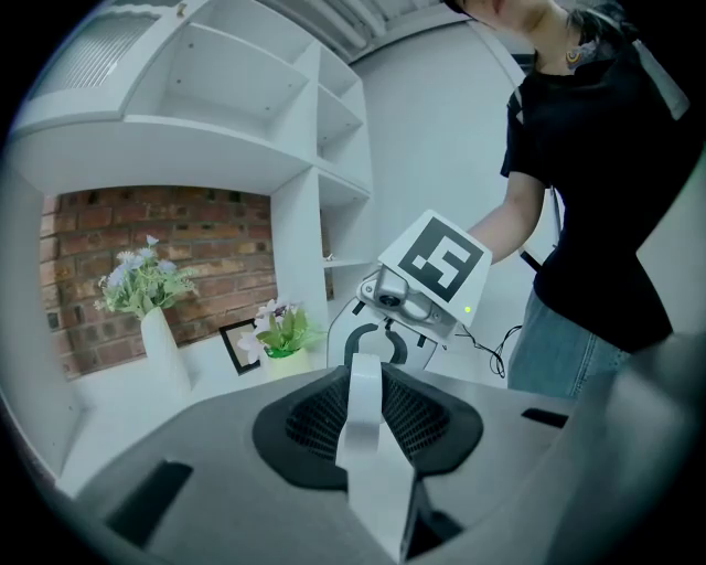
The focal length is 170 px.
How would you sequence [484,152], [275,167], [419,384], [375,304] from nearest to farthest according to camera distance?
[419,384]
[375,304]
[275,167]
[484,152]

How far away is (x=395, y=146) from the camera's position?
0.781 m

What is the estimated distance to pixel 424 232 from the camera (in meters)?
0.128

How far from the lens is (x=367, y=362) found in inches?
4.07

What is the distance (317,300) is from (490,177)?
0.892 meters

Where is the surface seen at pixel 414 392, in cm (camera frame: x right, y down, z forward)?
(2.8, 5.5, 7.2)

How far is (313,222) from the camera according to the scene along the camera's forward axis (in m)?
0.381

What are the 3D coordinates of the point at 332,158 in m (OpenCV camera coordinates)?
(-0.110, -0.542, 0.628)

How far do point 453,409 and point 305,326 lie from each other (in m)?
0.334

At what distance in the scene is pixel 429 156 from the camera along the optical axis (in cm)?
69.7

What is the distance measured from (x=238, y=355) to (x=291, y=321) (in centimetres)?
19.5

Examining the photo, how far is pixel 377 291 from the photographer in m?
0.134

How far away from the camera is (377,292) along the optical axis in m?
0.135

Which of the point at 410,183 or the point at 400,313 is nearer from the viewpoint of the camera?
the point at 400,313

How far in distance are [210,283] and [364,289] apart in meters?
0.518

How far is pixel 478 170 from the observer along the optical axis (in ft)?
1.926
